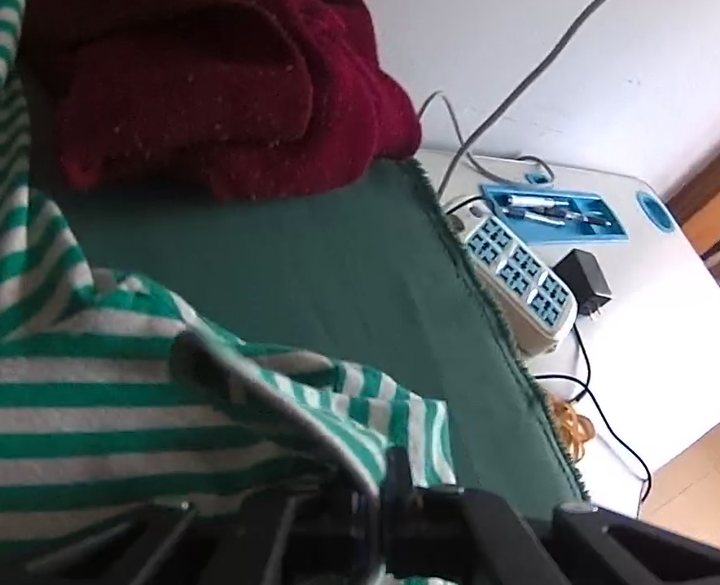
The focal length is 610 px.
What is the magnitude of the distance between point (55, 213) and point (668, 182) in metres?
1.084

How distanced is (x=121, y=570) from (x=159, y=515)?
19 millimetres

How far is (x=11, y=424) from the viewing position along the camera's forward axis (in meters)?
0.180

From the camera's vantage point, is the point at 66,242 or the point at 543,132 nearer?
the point at 66,242

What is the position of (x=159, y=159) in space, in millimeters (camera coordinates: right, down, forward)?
(-89, -59, 253)

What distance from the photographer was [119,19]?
278mm

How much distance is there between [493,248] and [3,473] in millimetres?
457

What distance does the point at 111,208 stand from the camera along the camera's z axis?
0.845ft

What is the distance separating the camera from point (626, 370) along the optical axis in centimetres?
59.9

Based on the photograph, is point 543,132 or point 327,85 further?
point 543,132

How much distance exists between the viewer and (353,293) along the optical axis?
301mm

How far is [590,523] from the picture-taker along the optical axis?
8.1 cm

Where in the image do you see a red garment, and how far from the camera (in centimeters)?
[206, 55], 26.6 centimeters

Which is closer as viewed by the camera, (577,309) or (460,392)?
(460,392)

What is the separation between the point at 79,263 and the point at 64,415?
58 mm

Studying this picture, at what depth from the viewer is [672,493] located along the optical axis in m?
1.511

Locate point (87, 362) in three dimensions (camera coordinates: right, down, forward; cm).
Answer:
(-10.0, 2.5, 20.5)

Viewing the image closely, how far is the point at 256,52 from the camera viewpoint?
0.894 feet
